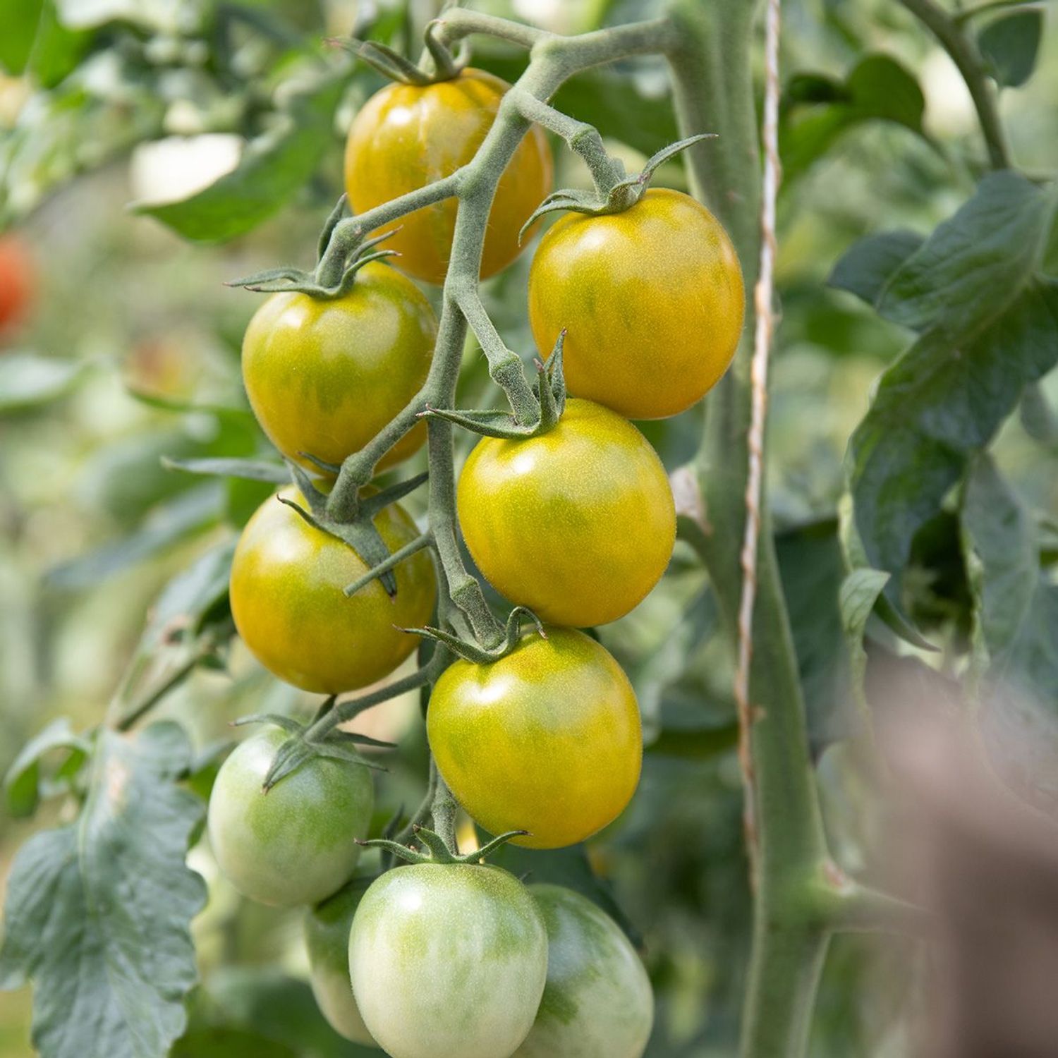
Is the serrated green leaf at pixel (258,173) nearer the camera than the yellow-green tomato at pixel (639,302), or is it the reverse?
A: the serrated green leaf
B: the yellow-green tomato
B
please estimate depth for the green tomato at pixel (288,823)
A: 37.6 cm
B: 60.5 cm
A
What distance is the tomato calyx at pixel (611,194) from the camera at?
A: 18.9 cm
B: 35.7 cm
B
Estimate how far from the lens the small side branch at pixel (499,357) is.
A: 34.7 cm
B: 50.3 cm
A
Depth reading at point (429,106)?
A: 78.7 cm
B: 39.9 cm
B
